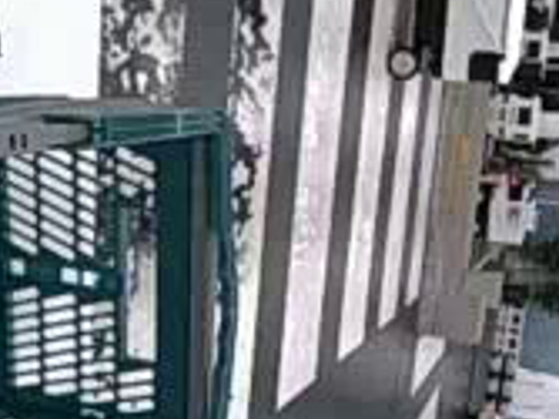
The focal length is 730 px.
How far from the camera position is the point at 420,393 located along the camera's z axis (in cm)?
720.6

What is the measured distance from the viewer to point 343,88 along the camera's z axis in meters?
3.567

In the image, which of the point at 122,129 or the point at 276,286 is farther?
the point at 276,286

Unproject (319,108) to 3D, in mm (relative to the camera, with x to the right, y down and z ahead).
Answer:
(177, -442, 3284)

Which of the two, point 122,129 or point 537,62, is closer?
point 122,129

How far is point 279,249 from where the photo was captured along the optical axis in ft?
9.877

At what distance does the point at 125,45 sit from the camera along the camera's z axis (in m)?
1.856

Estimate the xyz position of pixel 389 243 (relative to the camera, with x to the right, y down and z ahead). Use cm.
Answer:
(74.4, 23.3, 492.8)

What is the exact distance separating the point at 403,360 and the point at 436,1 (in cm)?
300.4

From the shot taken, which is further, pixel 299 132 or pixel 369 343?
pixel 369 343

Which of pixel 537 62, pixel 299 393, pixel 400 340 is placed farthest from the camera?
pixel 537 62

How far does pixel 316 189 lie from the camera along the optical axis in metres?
3.346

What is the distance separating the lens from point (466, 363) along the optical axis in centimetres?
1099.6

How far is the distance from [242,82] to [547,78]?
24.304 ft

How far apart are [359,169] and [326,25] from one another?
3.272 feet

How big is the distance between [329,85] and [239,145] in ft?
3.243

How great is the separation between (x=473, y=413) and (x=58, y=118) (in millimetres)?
13063

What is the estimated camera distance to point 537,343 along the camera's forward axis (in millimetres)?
14370

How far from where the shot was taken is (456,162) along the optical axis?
6871mm

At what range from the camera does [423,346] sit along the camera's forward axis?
22.810 ft

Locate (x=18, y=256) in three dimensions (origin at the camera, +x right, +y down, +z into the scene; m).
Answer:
(-0.155, 0.028, 0.428)

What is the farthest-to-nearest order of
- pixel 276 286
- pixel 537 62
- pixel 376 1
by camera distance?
pixel 537 62, pixel 376 1, pixel 276 286

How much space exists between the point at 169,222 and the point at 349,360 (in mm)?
4082
